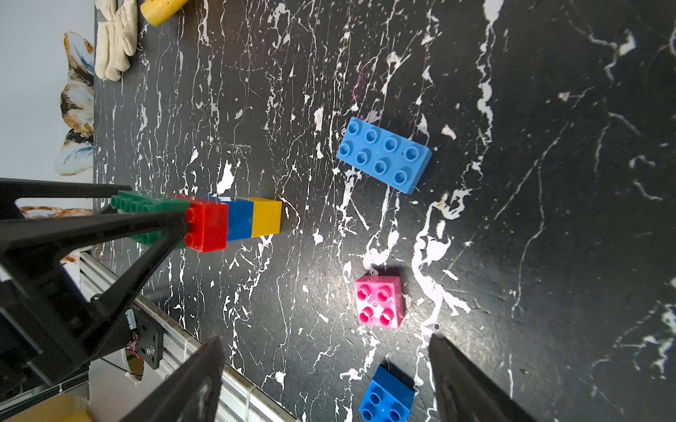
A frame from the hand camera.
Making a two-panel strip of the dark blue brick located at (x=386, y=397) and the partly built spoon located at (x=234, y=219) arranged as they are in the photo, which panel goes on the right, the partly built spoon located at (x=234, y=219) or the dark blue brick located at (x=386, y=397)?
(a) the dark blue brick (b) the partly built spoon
(a) the dark blue brick
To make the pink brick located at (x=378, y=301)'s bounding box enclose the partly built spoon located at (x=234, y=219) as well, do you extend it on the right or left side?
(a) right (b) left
(b) left
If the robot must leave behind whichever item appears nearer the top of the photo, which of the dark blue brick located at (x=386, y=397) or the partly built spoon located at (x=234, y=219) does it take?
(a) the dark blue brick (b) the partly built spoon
(a) the dark blue brick
